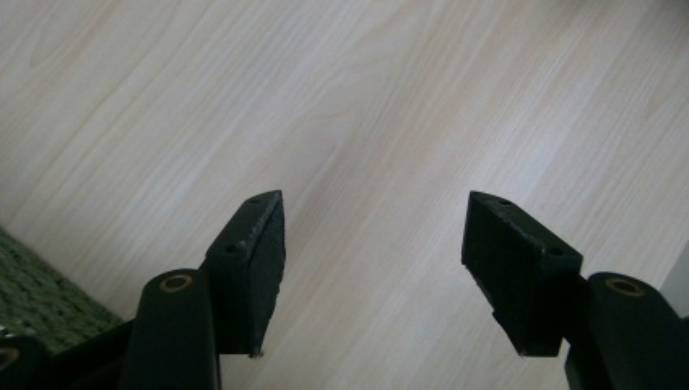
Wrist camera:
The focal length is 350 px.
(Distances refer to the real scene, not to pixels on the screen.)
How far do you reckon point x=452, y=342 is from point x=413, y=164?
Straight line: 12 centimetres.
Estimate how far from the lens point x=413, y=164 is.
Looks like 23 centimetres.
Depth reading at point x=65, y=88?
It's roughly 23 centimetres from the lens.
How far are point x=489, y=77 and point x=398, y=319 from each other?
Roughly 17 centimetres.
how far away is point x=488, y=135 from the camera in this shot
The depth is 23 centimetres.
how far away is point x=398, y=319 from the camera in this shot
Point x=398, y=319 sits about 22 centimetres away.
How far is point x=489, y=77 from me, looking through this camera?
Maybe 24 centimetres.
